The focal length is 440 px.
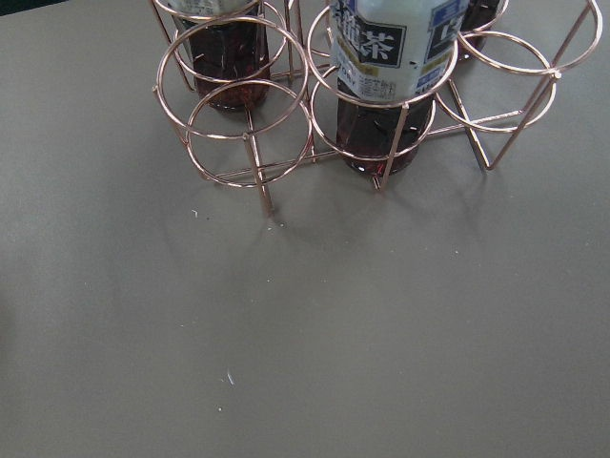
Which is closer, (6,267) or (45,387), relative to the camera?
(45,387)

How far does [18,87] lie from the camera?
402 mm

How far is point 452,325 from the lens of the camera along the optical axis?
309 mm

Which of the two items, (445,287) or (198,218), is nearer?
(445,287)

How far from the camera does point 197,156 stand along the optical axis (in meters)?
0.368

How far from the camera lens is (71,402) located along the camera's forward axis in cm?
30.3

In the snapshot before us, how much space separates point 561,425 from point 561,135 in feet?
0.728

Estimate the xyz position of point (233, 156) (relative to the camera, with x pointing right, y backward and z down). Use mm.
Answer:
(-60, -366, -62)

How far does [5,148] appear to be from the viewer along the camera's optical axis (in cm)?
37.9

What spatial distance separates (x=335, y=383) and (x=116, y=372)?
0.153 metres

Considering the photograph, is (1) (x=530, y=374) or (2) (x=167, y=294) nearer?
(1) (x=530, y=374)

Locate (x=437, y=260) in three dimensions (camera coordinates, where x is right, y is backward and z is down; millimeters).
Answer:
(98, -327, 22)

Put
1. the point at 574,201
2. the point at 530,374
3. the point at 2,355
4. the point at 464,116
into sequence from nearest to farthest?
the point at 530,374 → the point at 2,355 → the point at 574,201 → the point at 464,116

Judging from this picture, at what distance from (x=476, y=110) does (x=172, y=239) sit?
271mm

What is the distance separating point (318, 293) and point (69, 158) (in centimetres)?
23.9

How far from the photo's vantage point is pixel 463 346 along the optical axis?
0.304 meters

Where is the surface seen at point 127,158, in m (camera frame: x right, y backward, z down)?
(-0.149, -0.370, -0.061)

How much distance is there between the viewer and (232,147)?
0.369 m

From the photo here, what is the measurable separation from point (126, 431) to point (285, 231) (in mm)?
175

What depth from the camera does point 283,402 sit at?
0.976 feet

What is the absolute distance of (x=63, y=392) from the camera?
0.306m

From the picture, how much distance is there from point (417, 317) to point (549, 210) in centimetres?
13.4

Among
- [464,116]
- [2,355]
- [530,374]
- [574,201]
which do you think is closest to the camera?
[530,374]
